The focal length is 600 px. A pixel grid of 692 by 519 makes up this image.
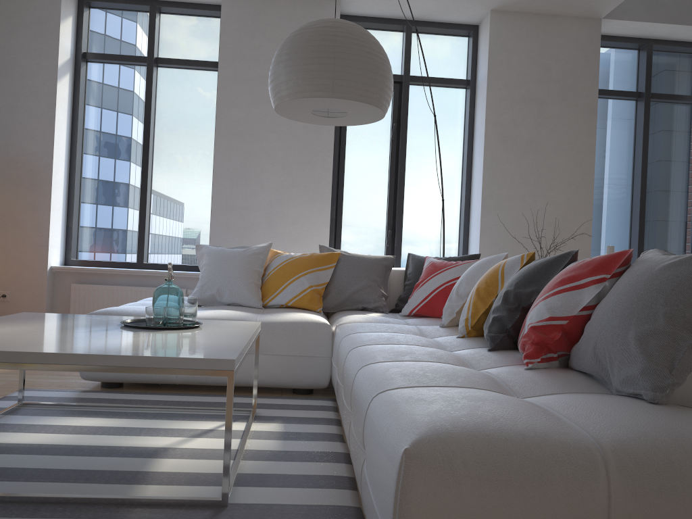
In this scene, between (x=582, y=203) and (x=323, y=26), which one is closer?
(x=323, y=26)

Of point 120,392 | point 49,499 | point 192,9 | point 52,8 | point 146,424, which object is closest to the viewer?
point 49,499

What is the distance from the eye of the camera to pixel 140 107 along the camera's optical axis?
5.44m

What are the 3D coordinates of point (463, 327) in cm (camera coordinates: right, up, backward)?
(53, -31, -271)

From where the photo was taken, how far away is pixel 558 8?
5106mm

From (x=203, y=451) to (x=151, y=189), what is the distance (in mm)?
3674

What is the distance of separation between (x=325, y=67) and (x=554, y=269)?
128 centimetres

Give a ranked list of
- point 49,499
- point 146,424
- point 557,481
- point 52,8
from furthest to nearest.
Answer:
point 52,8 > point 146,424 > point 49,499 > point 557,481

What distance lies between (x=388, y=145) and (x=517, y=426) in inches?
181

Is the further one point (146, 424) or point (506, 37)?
point (506, 37)

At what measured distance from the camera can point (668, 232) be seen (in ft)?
19.0

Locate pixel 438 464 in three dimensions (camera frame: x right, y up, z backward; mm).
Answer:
(172, -383, -1118)

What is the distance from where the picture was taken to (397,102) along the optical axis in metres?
5.56

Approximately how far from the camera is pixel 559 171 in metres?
5.24

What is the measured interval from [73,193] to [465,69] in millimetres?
3746

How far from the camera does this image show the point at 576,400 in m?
1.49

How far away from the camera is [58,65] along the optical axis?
4940mm

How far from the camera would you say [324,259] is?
397 centimetres

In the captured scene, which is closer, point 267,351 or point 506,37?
point 267,351

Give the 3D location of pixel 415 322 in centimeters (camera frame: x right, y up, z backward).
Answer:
(39, -36, -342)

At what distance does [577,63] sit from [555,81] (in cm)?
25

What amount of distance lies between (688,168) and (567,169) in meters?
1.49

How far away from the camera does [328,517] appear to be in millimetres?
1722
